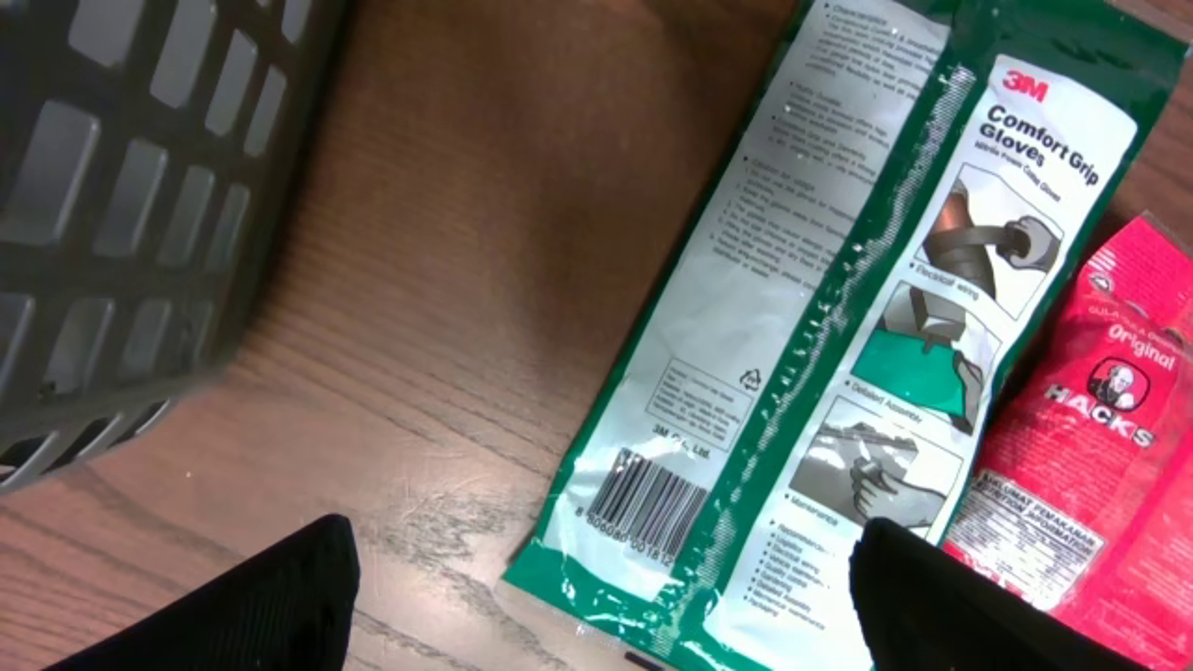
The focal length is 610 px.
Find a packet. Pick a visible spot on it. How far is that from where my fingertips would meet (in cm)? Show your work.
Where the fingertips would meet: pixel (594, 551), depth ≈ 9.5 cm
Packet: pixel (796, 437), depth ≈ 22.0 cm
Ahead = object depth - fingertip depth = 22.0 - 9.5 = 12.5 cm
Right of the fingertips ≈ 7.2 cm
Down from the fingertips ≈ 0.3 cm
Distance = √(ahead² + right² + down²) = √(12.5² + 7.2² + 0.3²) = 14.4 cm
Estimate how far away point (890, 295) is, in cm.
21.7
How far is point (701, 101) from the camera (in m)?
0.234
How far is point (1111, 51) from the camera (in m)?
0.221
